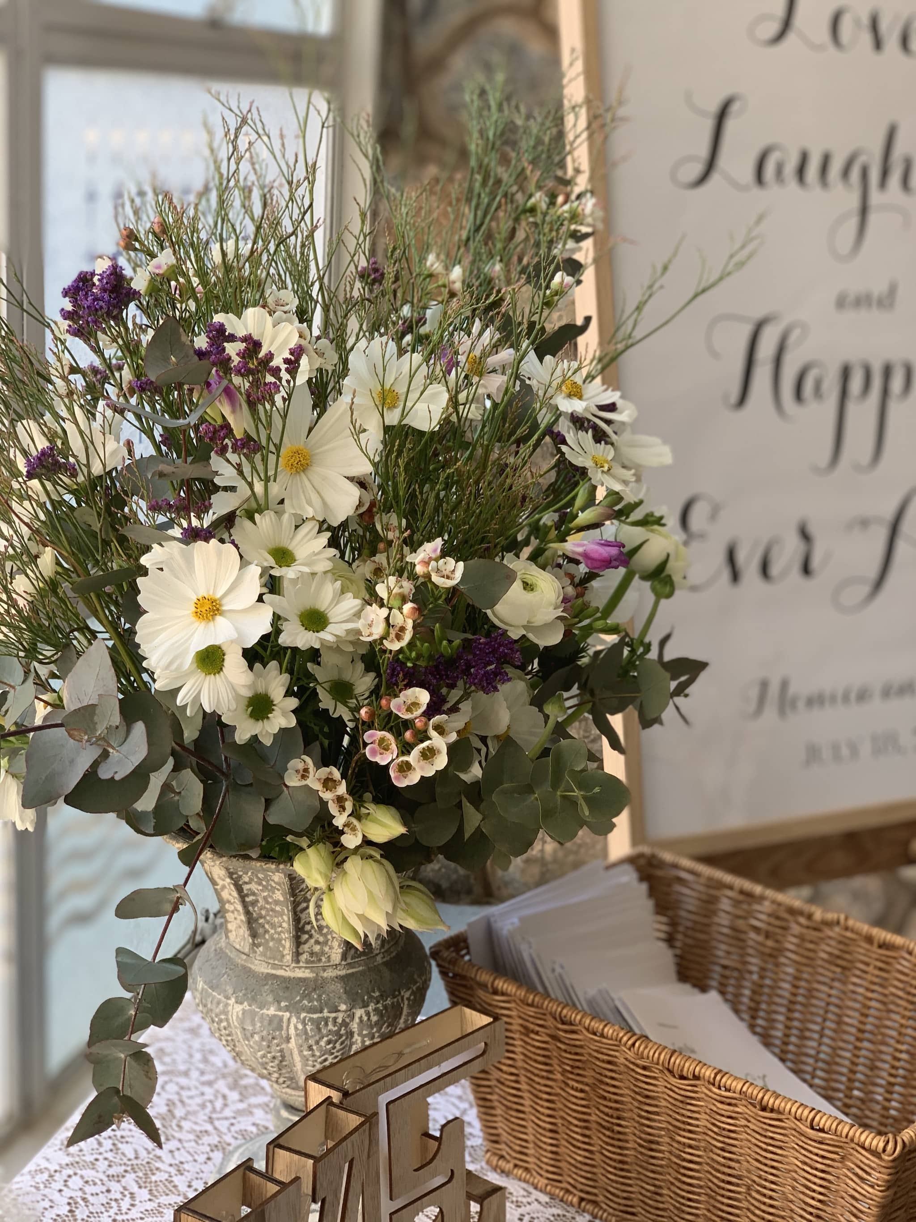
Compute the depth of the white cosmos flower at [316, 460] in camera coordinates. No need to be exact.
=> ~99 cm
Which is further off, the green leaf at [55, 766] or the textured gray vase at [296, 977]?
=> the textured gray vase
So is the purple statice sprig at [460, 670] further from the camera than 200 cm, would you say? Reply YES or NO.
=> NO
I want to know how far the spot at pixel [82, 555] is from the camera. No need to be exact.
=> ~104 cm
